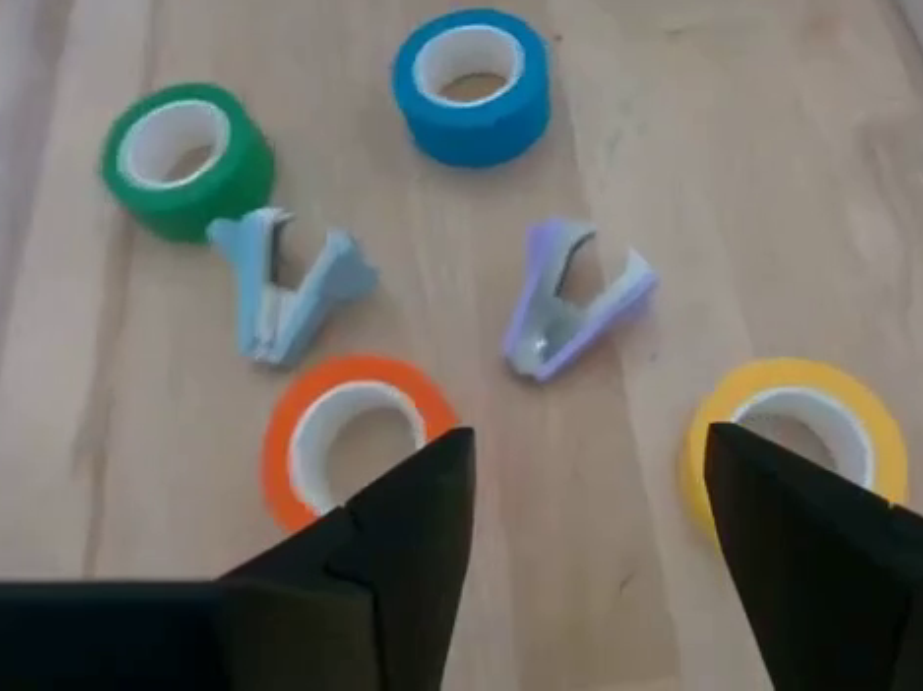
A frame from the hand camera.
[request] If this photo were flipped top to bottom, would the yellow tape roll @ (x=798, y=388) appear to the left or right of the purple staple remover @ (x=553, y=329)?
[reply] Right.
[request] If the arm must stay on the far side of the yellow tape roll @ (x=798, y=388) from the purple staple remover @ (x=553, y=329), which side of the yellow tape roll @ (x=798, y=388) should it be on, right or left?
[reply] Right.
[request] If a scanner read this picture from top to bottom, which of the yellow tape roll @ (x=798, y=388) or the blue roll @ (x=471, y=132) would get scanned last?
[reply] The yellow tape roll.
